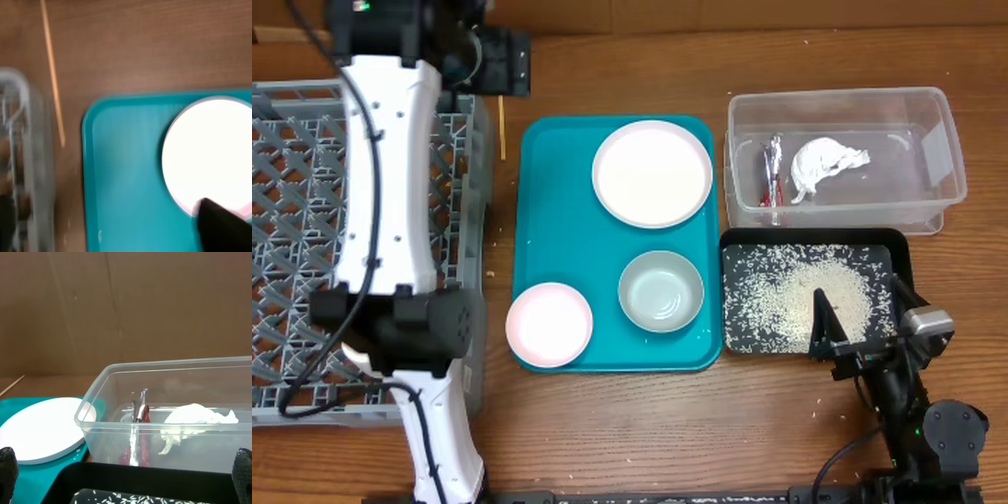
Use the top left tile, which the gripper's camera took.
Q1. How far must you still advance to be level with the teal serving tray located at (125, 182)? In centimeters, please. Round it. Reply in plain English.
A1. The forward distance from the fingertips along the gripper's axis to the teal serving tray located at (125, 182) is 21 cm.

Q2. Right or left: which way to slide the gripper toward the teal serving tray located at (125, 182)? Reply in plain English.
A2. To grasp the teal serving tray located at (125, 182), the jaws have to slide right.

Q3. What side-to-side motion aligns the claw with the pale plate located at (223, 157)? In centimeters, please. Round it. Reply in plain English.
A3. The arm's lateral step to align the jaws with the pale plate located at (223, 157) is 18 cm right.

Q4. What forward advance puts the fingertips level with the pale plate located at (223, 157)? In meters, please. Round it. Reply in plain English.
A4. The along-axis distance from the fingertips to the pale plate located at (223, 157) works out to 0.22 m.

